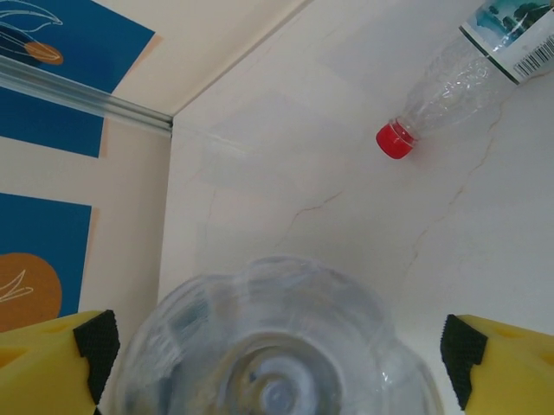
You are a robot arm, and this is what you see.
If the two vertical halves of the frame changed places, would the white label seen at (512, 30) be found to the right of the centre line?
No
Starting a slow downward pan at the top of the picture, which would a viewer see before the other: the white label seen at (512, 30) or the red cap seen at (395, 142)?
The white label
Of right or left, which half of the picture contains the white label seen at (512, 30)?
Right
